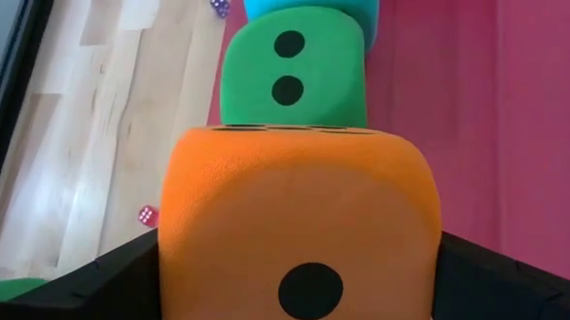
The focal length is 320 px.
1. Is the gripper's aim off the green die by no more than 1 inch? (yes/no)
no
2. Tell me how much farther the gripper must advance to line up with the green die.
2.8 inches more.
